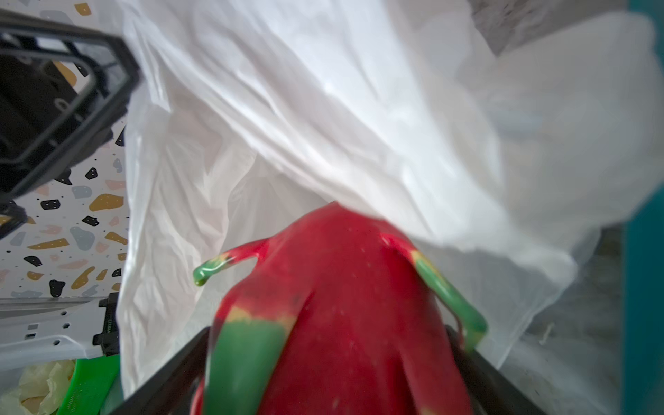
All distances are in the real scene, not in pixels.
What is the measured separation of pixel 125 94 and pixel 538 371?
0.302 meters

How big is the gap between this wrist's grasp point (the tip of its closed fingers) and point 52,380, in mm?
821

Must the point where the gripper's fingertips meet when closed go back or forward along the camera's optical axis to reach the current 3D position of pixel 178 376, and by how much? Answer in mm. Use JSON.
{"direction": "back", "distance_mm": 31}

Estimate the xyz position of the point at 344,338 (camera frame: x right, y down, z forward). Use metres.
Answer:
(0.005, 0.032, 0.061)

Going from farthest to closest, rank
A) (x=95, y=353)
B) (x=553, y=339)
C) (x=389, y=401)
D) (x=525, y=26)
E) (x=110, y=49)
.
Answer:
(x=95, y=353), (x=525, y=26), (x=553, y=339), (x=110, y=49), (x=389, y=401)

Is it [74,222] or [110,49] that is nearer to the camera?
[110,49]

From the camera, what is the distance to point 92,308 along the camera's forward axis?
13.14 inches

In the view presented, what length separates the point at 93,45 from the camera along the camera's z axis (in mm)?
83

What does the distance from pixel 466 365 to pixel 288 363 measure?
50mm

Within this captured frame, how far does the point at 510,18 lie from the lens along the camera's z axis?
250mm

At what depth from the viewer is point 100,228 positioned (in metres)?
0.561

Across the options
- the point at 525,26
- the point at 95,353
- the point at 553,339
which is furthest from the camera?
the point at 95,353

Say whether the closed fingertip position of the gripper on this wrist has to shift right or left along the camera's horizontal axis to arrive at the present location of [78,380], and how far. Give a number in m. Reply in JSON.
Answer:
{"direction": "left", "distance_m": 0.556}

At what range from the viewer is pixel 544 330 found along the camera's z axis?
7.08 inches

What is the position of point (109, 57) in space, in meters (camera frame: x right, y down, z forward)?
(-0.080, -0.051, 0.085)

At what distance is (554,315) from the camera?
0.585 ft

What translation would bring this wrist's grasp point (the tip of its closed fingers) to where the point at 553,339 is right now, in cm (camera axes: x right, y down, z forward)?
(17.4, 4.5, 8.2)

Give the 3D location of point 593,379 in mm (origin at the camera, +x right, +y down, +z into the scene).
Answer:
(185, 113, 161)

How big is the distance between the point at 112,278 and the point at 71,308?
1.205ft

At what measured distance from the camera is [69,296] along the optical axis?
0.585 m

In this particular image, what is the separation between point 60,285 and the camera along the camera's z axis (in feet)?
1.857

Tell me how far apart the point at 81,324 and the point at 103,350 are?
0.146ft

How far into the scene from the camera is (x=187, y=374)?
6.5 cm

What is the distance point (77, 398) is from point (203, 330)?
2.605 ft

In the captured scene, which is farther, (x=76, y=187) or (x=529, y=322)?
(x=76, y=187)

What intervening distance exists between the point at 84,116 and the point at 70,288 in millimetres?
765

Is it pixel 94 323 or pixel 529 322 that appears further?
pixel 94 323
